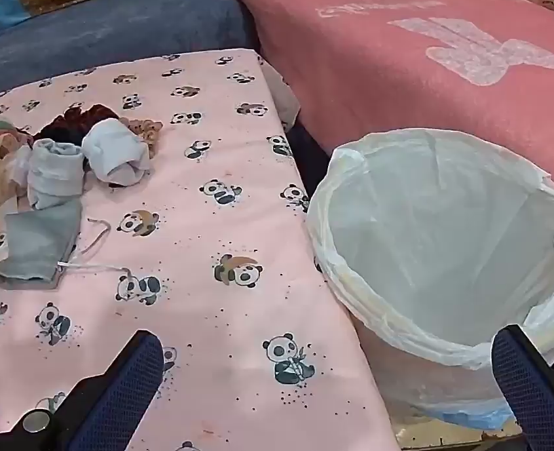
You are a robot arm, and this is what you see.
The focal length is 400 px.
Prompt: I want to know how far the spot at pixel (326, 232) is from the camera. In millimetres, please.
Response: approx. 301 millimetres

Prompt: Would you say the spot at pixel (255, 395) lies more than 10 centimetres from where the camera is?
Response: yes

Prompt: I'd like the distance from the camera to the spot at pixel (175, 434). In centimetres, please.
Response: approx. 21.4 centimetres

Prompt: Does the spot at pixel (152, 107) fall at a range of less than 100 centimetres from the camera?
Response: yes

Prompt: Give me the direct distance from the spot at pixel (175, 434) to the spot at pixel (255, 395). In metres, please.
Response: approx. 0.055 metres

